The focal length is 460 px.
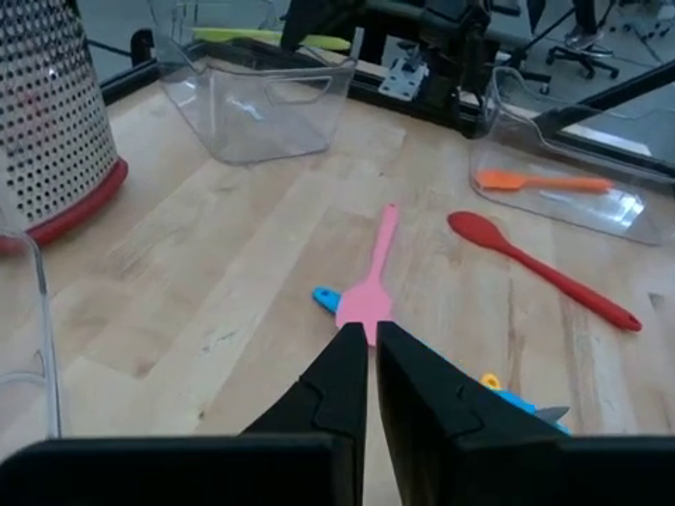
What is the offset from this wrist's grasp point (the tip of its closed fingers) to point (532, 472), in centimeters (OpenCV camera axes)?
(1.0, -0.1, -6.9)

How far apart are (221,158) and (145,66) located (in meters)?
0.232

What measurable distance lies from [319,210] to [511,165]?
29.1cm

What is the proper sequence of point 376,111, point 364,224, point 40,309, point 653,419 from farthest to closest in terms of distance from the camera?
point 376,111 > point 364,224 > point 653,419 > point 40,309

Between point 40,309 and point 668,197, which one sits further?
point 668,197

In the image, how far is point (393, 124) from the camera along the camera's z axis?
64.4cm

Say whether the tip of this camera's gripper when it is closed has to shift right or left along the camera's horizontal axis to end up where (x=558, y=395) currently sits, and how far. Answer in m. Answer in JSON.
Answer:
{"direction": "right", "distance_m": 0.154}

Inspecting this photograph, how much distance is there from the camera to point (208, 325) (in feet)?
1.051

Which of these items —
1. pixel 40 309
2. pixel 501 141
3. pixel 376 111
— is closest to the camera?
pixel 40 309

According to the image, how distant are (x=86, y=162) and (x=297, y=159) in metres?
0.227

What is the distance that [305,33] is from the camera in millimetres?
487

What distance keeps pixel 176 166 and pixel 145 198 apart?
0.064m

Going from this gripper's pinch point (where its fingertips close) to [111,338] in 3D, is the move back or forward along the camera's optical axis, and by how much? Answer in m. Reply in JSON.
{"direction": "forward", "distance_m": 0.187}

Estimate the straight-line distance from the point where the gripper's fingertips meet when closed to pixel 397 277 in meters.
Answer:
0.293

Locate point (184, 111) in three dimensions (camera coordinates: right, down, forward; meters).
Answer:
(-0.185, -0.171, 0.546)

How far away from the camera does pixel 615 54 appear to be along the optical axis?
3420 mm

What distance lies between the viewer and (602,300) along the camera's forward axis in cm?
41.2

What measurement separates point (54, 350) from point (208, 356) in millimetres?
96

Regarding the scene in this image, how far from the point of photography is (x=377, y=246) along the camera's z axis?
1.381ft

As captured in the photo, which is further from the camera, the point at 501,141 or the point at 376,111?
the point at 376,111

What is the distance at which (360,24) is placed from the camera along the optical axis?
3.390ft

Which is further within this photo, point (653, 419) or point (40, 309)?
point (653, 419)

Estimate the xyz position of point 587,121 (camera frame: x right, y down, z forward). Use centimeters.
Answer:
(34.0, -18.0, 63.0)

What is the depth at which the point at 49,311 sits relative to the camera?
0.991 ft

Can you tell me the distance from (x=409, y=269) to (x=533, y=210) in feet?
0.686

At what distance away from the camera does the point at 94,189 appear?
0.375m

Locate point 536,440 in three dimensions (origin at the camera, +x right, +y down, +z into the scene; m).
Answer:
(0.017, 0.016, 0.040)
